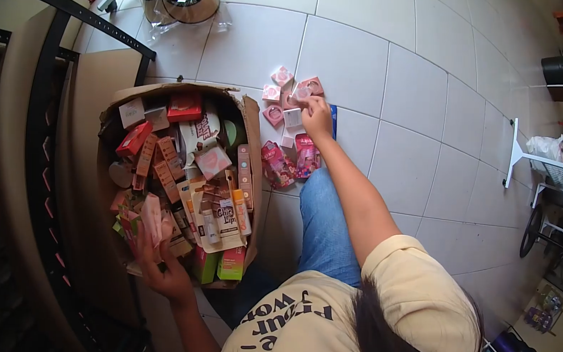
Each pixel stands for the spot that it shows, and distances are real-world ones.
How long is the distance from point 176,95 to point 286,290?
0.378 metres

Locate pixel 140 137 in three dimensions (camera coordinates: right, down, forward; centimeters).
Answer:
(-22.5, -6.2, 29.7)

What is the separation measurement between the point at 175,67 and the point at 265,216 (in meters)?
0.568

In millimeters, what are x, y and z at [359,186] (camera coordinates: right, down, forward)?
(145, 19, 389)

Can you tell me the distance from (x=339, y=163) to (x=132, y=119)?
41.0 cm

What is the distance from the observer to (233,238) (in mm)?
353

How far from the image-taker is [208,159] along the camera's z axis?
0.329 m

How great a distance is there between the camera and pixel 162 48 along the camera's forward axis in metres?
0.568

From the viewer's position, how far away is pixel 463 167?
70.0 cm

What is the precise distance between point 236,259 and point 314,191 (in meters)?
0.284

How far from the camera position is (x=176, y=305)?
0.303 meters

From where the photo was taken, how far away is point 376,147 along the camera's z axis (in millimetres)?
670

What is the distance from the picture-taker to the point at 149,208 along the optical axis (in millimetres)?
284

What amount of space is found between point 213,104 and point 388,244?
0.363 m

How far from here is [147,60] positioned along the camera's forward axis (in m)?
0.544

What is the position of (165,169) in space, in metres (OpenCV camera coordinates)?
(-0.198, -0.011, 0.342)

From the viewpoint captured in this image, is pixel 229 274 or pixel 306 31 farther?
pixel 306 31

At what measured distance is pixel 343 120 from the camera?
25.73 inches

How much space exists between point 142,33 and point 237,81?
1.413ft
